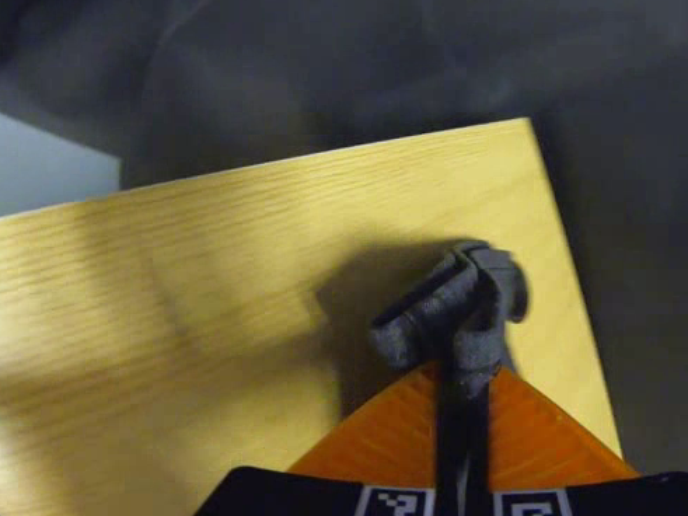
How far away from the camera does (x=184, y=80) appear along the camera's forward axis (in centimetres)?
55.8

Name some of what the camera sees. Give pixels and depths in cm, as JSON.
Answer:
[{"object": "wooden table", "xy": [157, 282], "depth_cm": 17.4}]

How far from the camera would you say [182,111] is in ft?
1.931

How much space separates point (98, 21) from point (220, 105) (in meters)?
0.258

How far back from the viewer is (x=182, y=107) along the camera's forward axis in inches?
23.01

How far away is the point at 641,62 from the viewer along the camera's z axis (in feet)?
1.076

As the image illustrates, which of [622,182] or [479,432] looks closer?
[479,432]

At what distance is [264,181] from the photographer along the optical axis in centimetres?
20.9

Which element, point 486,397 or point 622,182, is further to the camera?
point 622,182

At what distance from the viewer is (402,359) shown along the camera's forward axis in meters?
0.165

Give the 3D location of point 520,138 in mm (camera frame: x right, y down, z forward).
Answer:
(176, -135, 408)

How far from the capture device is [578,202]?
1.434 ft

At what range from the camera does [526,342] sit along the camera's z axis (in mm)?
361

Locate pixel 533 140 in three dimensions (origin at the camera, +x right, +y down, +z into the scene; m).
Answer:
(0.200, -0.140, 0.430)

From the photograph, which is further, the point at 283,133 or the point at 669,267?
the point at 283,133

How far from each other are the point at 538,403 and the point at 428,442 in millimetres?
38

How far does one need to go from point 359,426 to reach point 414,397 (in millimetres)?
24

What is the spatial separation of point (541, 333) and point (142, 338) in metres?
0.343
